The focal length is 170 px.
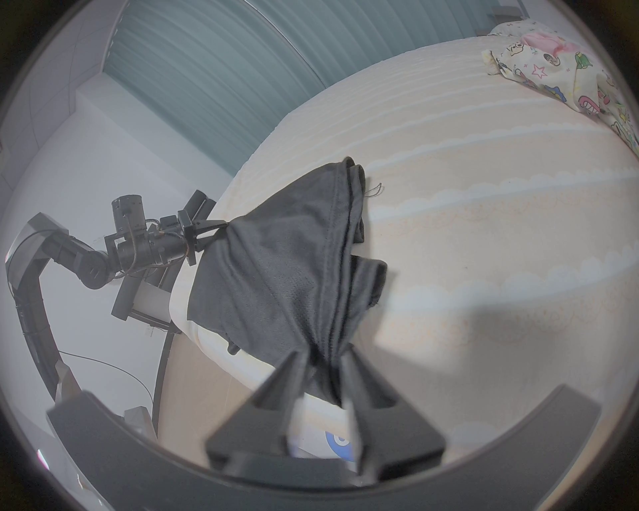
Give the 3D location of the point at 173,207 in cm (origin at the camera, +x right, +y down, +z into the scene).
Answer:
(-188.2, -62.2, 176.9)

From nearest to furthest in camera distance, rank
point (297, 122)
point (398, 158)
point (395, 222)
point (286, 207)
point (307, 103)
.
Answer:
point (395, 222) < point (398, 158) < point (286, 207) < point (297, 122) < point (307, 103)

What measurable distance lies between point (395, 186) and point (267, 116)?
1847 millimetres

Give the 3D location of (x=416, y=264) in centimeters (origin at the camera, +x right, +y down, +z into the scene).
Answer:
(6.3, 0.5, 10.3)

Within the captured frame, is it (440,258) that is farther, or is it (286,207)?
(286,207)

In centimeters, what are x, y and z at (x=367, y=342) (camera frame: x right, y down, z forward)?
(3.0, 5.3, 9.6)

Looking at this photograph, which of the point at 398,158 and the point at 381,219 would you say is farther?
the point at 398,158

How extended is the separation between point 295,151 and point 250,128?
167.1cm

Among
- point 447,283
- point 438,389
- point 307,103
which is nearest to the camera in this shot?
point 438,389

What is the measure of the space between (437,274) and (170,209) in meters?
2.641

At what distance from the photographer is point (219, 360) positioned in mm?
195

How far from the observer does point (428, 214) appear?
4.44 inches

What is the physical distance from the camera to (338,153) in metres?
0.241

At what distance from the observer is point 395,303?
98 mm

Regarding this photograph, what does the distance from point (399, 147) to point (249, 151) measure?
2.111 meters

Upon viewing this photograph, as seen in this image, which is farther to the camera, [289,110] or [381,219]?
[289,110]

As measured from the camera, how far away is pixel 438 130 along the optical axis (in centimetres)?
14.5

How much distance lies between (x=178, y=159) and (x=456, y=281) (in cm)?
249.0

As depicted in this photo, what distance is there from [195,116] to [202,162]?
1.864ft

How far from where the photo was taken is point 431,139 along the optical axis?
14.5cm

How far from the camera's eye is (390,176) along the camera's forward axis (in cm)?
15.5

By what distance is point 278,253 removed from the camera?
0.598 feet

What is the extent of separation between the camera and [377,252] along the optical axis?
12.5 cm
